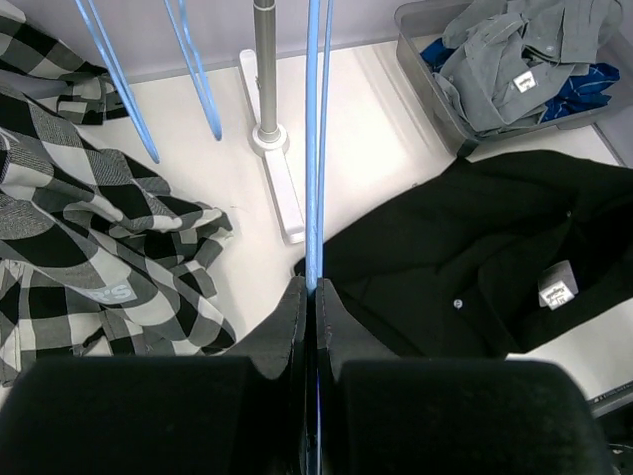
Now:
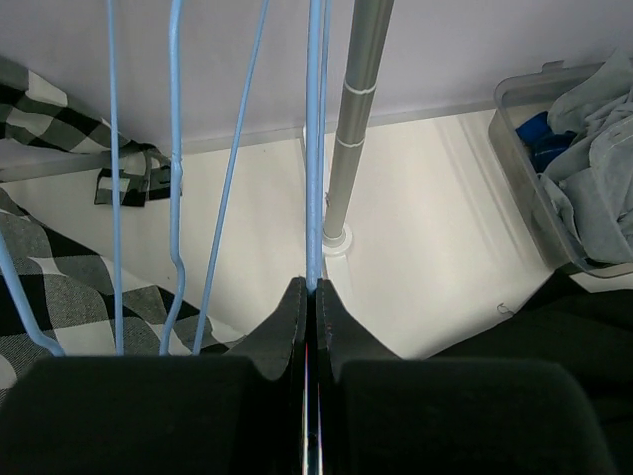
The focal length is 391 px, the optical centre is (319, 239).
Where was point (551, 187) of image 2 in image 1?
[442, 81]
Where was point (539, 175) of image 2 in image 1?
[433, 74]
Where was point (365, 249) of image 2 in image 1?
[299, 148]
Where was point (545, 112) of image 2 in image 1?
[441, 37]
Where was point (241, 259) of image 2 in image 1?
[193, 161]
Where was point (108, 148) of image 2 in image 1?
[65, 71]
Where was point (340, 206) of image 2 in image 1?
[269, 88]
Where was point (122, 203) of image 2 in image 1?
[82, 122]
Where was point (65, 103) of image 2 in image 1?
[23, 19]
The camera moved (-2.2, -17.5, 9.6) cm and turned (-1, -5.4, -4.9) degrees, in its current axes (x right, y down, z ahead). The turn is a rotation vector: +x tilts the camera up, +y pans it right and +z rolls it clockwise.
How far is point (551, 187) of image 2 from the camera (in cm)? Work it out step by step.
Match in image 1: (442, 81)
Lens distortion: small
Corrected for the turn = (442, 81) rotated by (1, 5.4, 4.9) degrees = (499, 80)
Shift in y = 80 - 187 = -107 px
Pixels from centre = 80 - 239 = -159 px
Depth = (focal length * move down - pixels from centre * move ahead) / shift = (391 * (-17.5) - (-159) * 9.6) / (-107) = (-6842.5 - (-1526.4)) / (-107) = -5316.1 / (-107) = 49.7 cm
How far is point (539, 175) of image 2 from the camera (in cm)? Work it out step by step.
Match in image 1: (433, 74)
Lens distortion: small
Corrected for the turn = (433, 74) rotated by (1, 5.4, 4.9) degrees = (490, 72)
Shift in y = 72 - 175 = -103 px
Pixels from centre = 72 - 239 = -167 px
Depth = (focal length * move down - pixels from centre * move ahead) / shift = (391 * (-17.5) - (-167) * 9.6) / (-103) = (-6842.5 - (-1603.2)) / (-103) = -5239.3 / (-103) = 50.9 cm
